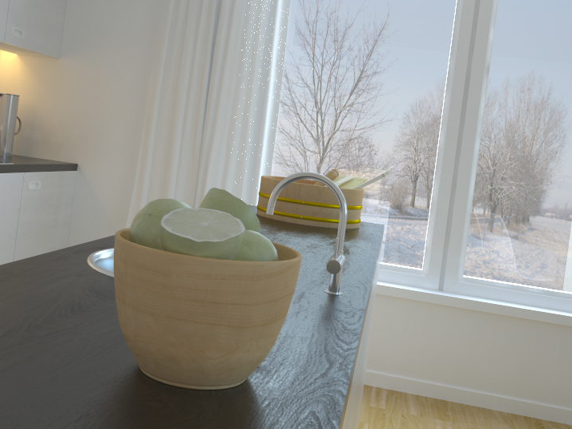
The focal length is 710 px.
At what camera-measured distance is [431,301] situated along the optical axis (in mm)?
3780

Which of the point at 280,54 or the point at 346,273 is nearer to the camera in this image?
the point at 346,273

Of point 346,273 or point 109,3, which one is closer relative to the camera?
point 346,273

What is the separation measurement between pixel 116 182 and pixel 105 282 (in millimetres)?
2996

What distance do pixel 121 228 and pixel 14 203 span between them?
746 mm

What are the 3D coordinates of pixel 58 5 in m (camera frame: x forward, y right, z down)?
(3.94, -1.31, -1.21)

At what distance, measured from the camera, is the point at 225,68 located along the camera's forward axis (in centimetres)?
380

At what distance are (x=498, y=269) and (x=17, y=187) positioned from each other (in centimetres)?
252

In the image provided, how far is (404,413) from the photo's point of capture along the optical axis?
11.7ft

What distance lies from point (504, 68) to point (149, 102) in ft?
6.34

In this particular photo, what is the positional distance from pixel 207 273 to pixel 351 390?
39cm

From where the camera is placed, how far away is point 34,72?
4.09m

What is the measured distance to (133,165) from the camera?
4033mm

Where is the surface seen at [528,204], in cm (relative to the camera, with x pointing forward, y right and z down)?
(381, 126, -6)

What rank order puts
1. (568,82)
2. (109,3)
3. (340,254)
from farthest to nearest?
(109,3) > (568,82) > (340,254)

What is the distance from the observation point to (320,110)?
3.93m

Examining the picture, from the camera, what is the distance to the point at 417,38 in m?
3.82

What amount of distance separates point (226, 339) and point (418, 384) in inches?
131

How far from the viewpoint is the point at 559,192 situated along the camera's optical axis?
12.4 ft

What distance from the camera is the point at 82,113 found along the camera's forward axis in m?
4.06

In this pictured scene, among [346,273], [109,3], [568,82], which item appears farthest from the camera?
[109,3]

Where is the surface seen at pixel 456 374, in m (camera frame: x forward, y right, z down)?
(3.84, 0.88, 0.82)

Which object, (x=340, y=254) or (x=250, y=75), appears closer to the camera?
(x=340, y=254)
